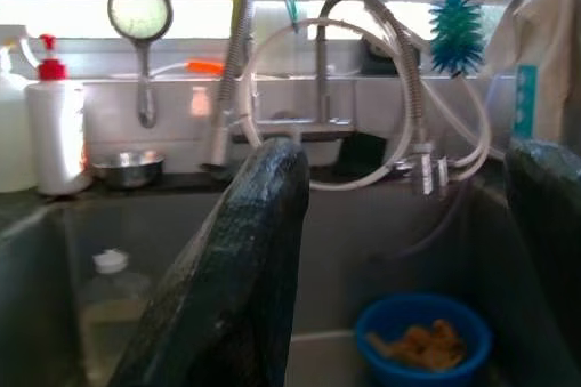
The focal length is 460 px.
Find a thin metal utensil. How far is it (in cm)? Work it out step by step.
Pixel: (140, 7)
Edge pixels: (109, 21), (171, 2)
Size in pixels = √((171 − 109)² + (21 − 2)²) = 65 px
True size ≈ 8.0 cm
Distance from the camera = focal length × true size / size in pixels = 460 × 8.0 / 65 = 56.6 cm
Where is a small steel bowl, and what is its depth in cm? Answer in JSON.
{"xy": [130, 169], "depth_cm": 55.3}
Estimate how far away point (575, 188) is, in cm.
7.4
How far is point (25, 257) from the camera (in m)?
0.456
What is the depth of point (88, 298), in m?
0.514
